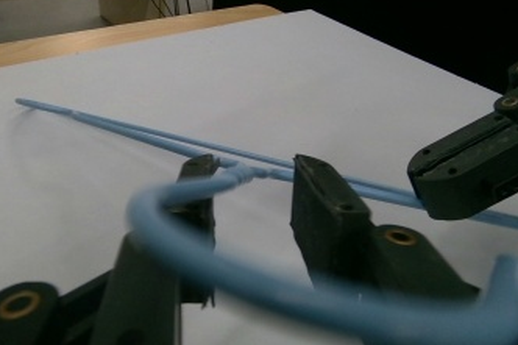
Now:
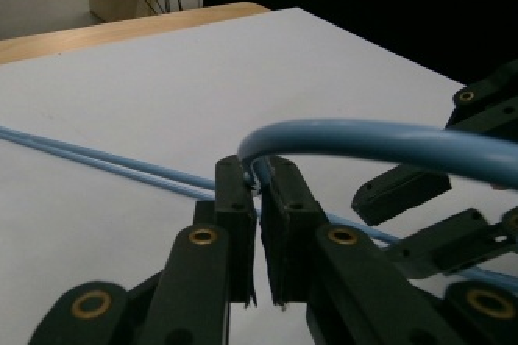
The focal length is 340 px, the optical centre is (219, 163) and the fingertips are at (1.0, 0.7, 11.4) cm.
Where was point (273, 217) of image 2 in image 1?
[320, 218]
